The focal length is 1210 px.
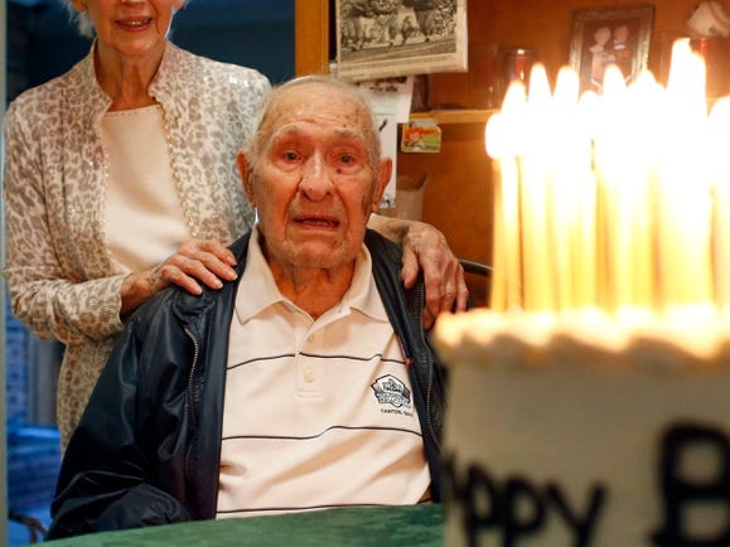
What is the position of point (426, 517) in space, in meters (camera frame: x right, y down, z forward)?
(0.06, 0.25, 1.26)

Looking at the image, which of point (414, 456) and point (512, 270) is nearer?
point (512, 270)

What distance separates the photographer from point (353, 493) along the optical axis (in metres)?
1.74

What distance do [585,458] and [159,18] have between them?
175 centimetres

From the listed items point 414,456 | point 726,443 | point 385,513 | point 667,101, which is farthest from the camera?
point 414,456

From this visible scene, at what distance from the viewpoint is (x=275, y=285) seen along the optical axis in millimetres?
1939

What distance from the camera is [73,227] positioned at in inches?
88.4

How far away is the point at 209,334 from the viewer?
184 cm

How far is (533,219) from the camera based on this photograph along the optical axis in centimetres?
80

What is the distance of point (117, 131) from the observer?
90.6 inches

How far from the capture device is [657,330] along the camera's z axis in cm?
66

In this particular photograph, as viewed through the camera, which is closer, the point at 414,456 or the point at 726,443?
the point at 726,443

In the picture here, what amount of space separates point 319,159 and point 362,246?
0.53ft

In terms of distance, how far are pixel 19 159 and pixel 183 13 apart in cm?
667

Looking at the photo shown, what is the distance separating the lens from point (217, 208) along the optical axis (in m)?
2.25

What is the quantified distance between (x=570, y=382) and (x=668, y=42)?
245cm

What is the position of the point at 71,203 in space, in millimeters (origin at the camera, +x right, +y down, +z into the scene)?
(-529, -126, 2258)

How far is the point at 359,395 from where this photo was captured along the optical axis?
1826 millimetres

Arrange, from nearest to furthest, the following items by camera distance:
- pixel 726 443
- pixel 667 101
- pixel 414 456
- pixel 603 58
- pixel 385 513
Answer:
pixel 726 443 < pixel 667 101 < pixel 385 513 < pixel 414 456 < pixel 603 58

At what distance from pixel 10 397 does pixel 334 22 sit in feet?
21.6

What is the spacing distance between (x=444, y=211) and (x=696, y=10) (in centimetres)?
80

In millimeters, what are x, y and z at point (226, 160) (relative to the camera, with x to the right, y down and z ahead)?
(-254, -208, 2281)

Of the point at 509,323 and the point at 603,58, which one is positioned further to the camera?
the point at 603,58
